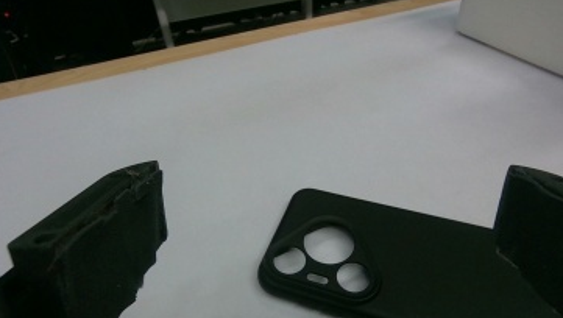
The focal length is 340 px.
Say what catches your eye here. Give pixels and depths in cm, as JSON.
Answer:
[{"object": "black case", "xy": [403, 264], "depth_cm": 17.8}, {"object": "white bin", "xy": [552, 30], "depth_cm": 33.0}]

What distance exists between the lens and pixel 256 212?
0.225 meters

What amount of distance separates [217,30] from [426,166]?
6.755ft

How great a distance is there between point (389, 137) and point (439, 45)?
21.0 cm

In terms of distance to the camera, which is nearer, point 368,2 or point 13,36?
point 13,36

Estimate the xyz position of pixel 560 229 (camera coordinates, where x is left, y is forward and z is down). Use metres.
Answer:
(-0.061, 0.071, 0.016)

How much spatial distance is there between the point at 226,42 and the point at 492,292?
1.458 feet

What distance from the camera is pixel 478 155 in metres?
0.257

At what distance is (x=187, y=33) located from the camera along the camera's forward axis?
2080 mm

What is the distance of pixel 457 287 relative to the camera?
166 mm

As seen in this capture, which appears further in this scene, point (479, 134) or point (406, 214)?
point (479, 134)

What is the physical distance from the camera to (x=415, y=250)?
0.604ft

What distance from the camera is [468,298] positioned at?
162mm

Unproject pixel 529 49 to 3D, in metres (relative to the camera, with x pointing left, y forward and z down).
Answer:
(-0.273, 0.358, -0.121)

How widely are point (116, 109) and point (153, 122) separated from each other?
0.048 meters

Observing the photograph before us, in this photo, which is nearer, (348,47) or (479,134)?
(479,134)

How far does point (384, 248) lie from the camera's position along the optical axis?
0.186 metres

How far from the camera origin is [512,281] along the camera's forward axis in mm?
166
